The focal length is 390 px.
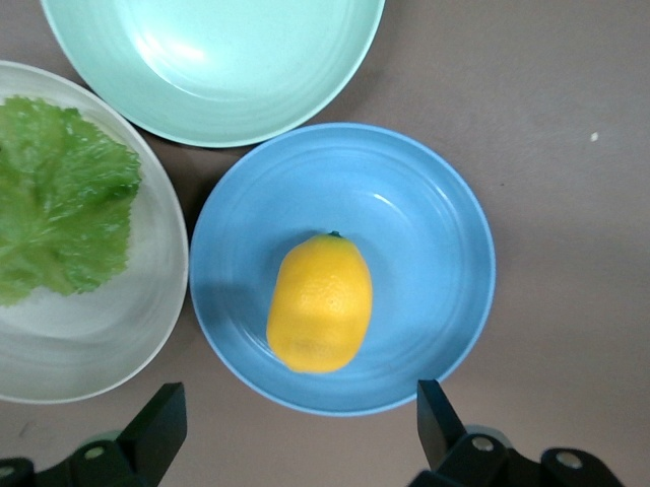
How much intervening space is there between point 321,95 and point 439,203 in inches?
3.89

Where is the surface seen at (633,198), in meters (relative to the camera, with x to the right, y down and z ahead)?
(0.206, -0.032, 0.263)

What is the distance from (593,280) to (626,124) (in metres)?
0.106

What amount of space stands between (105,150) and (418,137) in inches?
7.86

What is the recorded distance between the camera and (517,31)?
24.3cm

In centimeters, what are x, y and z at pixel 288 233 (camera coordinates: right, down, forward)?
(-2.6, -0.8, 26.6)

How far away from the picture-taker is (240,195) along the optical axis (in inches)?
9.78

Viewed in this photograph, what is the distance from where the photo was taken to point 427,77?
25.0cm

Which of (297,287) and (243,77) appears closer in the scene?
(297,287)

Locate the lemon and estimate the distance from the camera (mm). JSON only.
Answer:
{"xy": [320, 303], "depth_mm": 216}

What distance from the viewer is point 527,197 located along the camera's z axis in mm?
264

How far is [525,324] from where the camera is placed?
0.931 feet

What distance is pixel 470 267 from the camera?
25.6 cm

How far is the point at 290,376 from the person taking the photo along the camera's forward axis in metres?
0.279

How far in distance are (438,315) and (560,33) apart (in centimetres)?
19.5

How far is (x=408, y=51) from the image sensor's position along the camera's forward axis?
0.810 ft

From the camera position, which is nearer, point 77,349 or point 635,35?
point 635,35

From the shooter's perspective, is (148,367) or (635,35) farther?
(148,367)
